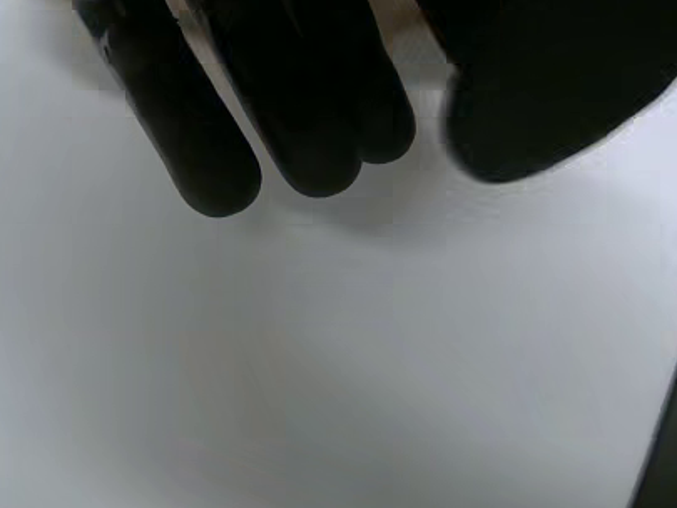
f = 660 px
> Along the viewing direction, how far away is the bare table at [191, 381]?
26.4 cm.
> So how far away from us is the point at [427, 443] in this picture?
Roughly 25.3 cm from the viewpoint.
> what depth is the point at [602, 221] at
26.0 cm or so.
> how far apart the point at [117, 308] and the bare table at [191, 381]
The distance is about 4.2 cm.
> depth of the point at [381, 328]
Somewhere near 26.0 cm.
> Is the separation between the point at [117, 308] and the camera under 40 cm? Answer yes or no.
Yes.
